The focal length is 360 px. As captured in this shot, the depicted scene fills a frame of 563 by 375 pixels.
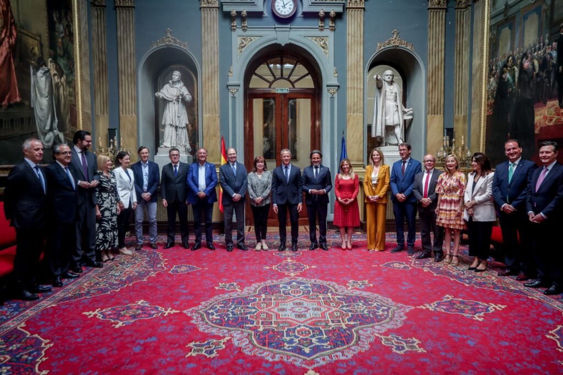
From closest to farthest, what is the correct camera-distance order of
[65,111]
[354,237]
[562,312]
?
[562,312]
[65,111]
[354,237]

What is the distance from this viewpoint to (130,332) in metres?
2.97

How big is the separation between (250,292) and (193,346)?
1.23 m

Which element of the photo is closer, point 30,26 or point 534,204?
point 534,204

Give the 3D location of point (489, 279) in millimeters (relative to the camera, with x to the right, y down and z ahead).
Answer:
(2548, 1128, 4418)

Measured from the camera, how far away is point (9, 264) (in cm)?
379

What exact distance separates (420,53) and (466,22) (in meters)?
1.08

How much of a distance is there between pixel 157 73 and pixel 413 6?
5.91 metres

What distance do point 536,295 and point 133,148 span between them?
732 centimetres

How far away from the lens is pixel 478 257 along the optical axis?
191 inches

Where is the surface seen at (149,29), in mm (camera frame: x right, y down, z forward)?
(-2809, -3358, 7664)

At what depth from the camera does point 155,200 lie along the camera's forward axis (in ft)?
20.5

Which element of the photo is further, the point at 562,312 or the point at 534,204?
the point at 534,204

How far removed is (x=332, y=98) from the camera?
7891 millimetres

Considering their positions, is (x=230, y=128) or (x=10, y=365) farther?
(x=230, y=128)

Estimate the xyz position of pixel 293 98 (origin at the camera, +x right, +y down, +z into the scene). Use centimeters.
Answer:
(28, -208, 845)

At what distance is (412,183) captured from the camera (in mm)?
5852

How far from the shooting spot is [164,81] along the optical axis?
332 inches

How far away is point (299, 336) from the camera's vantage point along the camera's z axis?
2.93 meters

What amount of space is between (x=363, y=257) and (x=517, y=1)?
188 inches

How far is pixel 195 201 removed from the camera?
6.15 metres

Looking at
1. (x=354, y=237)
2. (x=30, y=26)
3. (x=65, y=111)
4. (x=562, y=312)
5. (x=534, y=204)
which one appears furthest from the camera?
(x=354, y=237)

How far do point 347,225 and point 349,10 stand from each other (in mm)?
4792
